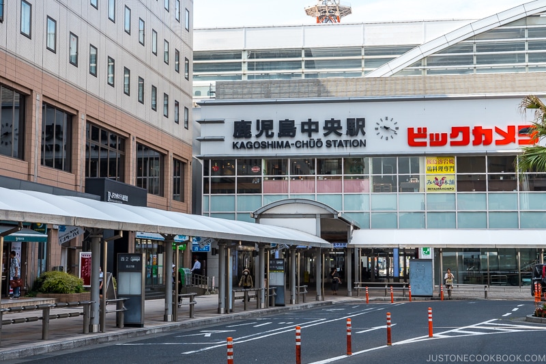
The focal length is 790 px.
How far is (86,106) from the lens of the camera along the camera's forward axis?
3438 centimetres

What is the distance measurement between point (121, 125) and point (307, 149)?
47.0 ft

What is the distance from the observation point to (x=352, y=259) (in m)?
51.4

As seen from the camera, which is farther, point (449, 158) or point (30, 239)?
point (449, 158)

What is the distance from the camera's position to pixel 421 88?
4959 cm

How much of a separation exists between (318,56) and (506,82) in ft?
81.9

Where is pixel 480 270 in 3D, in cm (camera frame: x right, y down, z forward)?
(1237, 524, 4700)

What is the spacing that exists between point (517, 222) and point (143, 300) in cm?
3133

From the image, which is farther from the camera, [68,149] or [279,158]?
[279,158]

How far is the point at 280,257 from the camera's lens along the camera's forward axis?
48.7 m

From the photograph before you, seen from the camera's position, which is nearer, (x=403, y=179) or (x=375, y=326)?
(x=375, y=326)

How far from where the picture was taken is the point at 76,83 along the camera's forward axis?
33.3 m

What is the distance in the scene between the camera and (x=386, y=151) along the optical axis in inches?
1908

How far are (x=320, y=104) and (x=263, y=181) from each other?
5.96 meters

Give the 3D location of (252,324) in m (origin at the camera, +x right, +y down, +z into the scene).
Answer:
(-0.62, 4.39, 24.44)

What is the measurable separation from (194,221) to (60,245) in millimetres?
8496

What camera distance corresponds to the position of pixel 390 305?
3597 centimetres

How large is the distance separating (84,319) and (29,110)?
12427 mm

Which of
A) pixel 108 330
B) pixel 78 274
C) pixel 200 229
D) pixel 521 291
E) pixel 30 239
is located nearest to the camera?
pixel 108 330

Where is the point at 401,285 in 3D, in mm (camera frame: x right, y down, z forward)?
(7930, 6352, 48688)

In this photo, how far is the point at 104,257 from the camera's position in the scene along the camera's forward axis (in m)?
20.9

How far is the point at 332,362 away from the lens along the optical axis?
47.0 ft

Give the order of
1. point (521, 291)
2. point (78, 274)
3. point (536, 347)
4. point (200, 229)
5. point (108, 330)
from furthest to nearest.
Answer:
1. point (521, 291)
2. point (78, 274)
3. point (200, 229)
4. point (108, 330)
5. point (536, 347)
